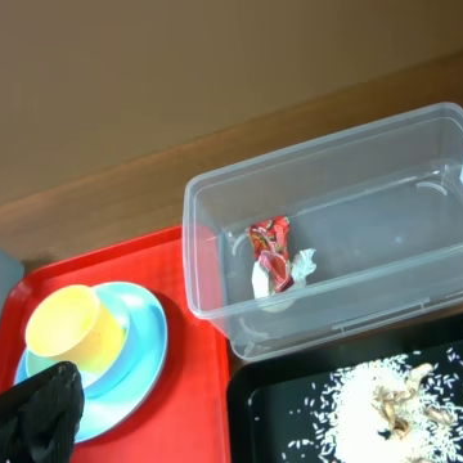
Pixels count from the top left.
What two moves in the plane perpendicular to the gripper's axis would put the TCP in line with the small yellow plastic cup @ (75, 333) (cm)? left by 20.0 cm, down by 18.5 cm
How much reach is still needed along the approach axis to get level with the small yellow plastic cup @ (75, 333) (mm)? 247 mm
